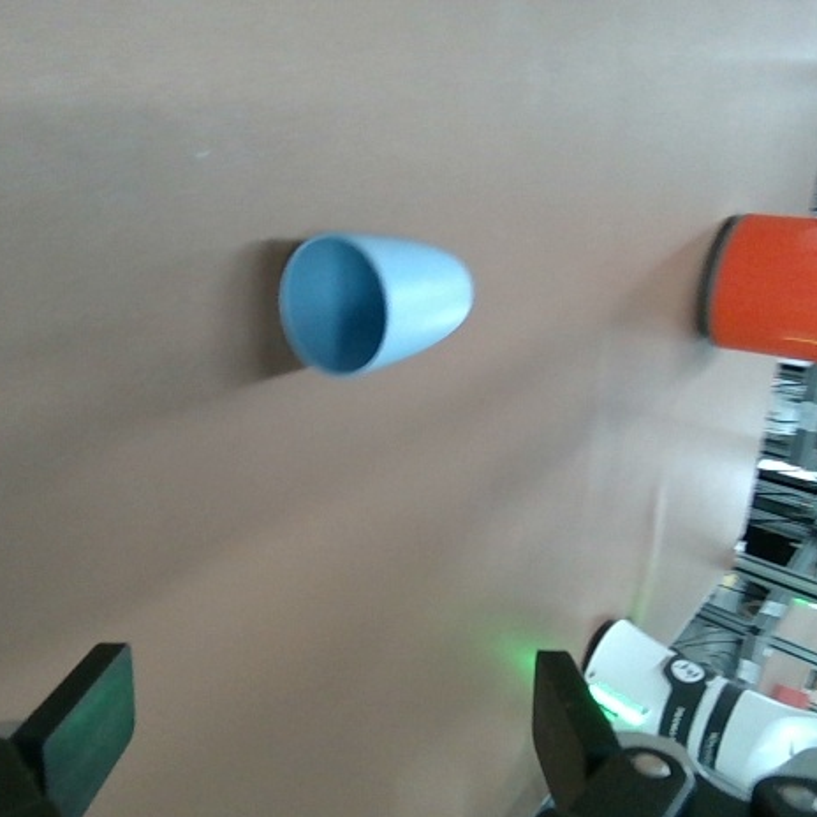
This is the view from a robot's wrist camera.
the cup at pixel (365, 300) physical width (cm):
7.0
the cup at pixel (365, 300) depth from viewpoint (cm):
39.2
